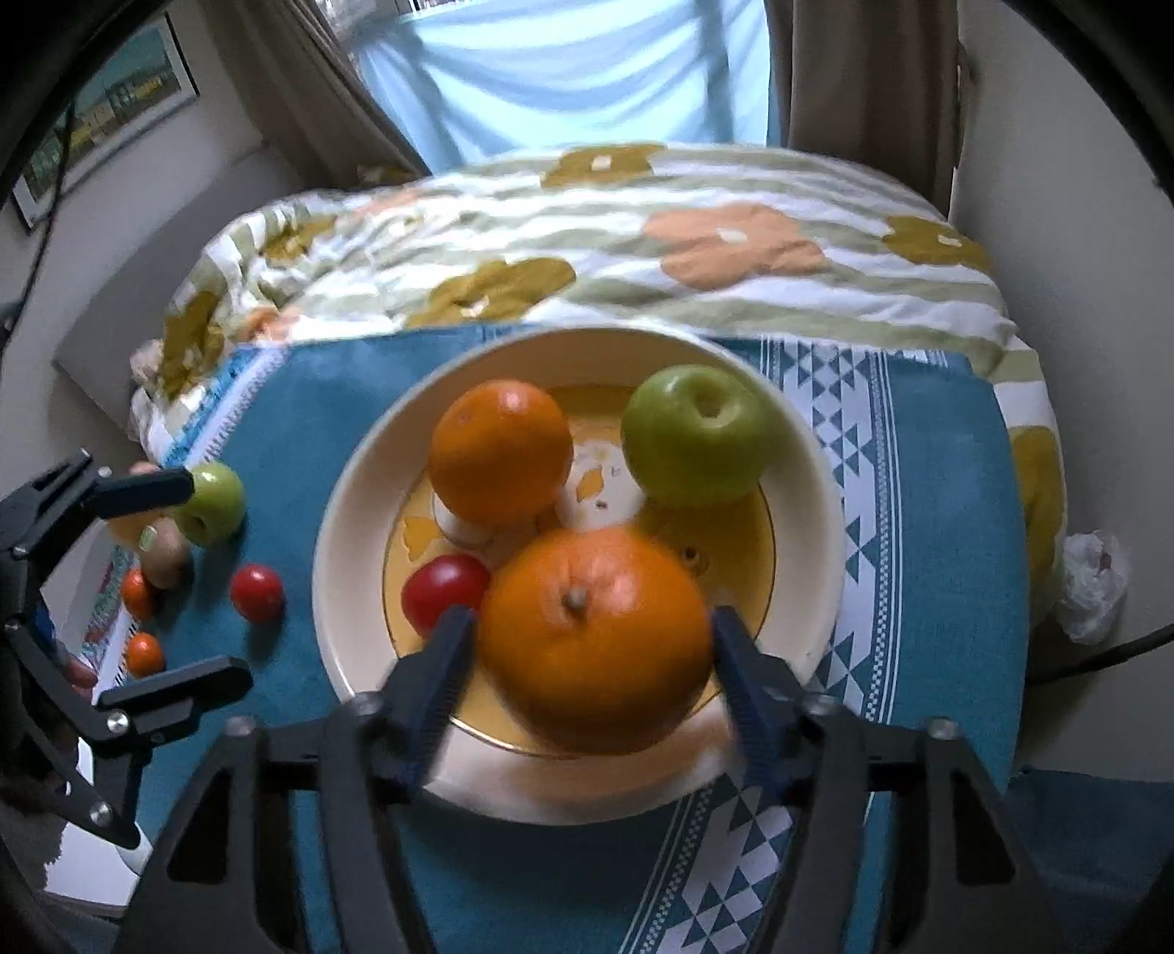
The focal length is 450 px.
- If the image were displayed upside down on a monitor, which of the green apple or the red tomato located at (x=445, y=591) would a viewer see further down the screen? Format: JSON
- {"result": "the green apple"}
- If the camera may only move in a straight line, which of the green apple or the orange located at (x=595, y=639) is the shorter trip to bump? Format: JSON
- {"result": "the orange"}
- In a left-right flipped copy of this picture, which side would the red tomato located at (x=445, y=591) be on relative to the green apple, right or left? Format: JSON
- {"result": "right"}
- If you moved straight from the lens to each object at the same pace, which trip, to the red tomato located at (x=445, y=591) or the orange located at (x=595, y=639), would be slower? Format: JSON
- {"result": "the red tomato"}
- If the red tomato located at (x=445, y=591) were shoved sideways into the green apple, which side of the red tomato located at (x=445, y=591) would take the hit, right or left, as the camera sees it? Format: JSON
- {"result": "right"}
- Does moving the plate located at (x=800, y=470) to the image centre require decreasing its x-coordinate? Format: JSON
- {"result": "yes"}
